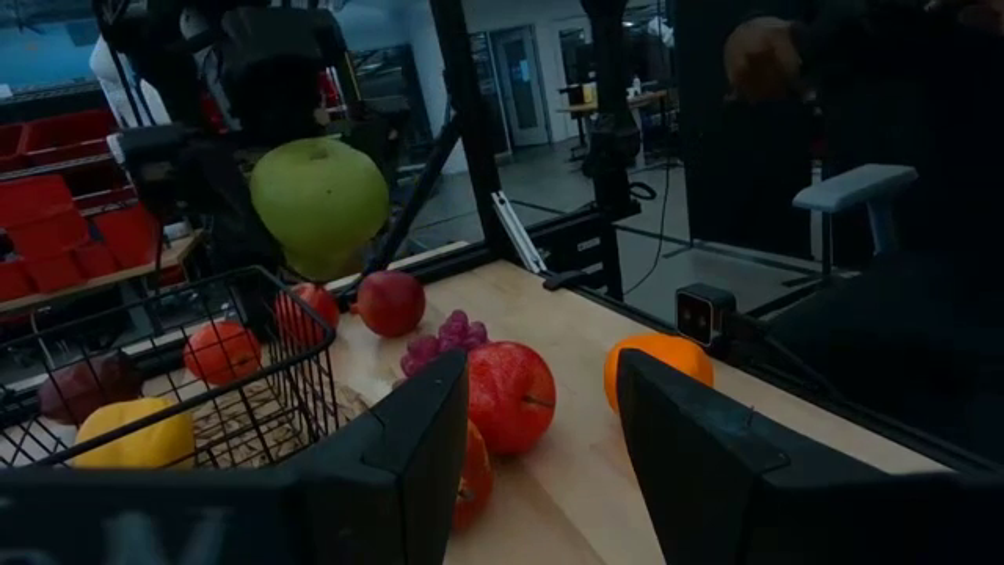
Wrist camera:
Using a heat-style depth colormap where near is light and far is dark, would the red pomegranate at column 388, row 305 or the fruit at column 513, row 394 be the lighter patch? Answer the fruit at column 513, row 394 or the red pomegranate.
the fruit
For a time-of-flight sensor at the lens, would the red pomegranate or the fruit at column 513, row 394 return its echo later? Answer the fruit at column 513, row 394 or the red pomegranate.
the red pomegranate
